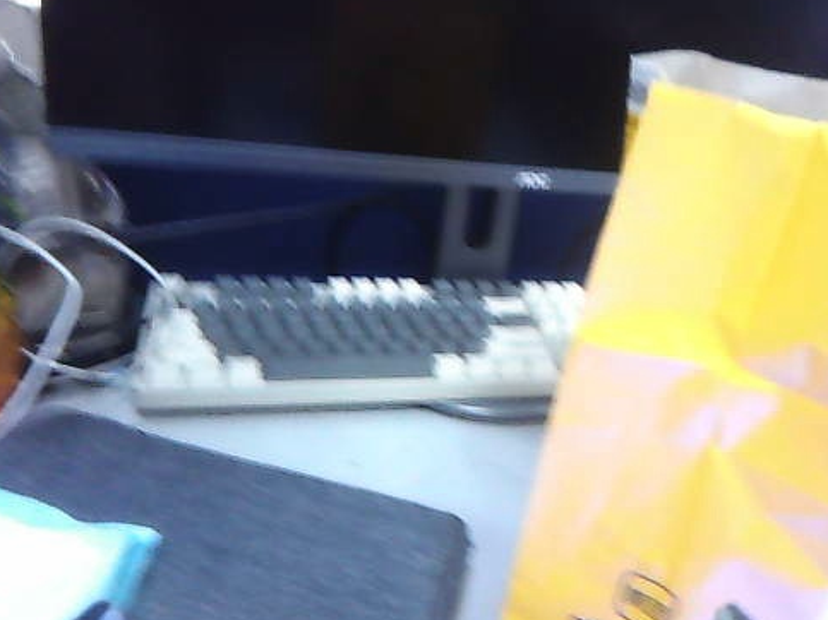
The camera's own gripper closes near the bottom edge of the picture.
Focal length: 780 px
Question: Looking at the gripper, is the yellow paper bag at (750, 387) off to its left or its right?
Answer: Right, no doubt.

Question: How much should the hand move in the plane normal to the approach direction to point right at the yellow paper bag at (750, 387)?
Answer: It's 3.3 inches right and 2.0 inches down in the gripper's frame.

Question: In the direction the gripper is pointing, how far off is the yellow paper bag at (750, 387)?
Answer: About 4.8 inches along the axis.

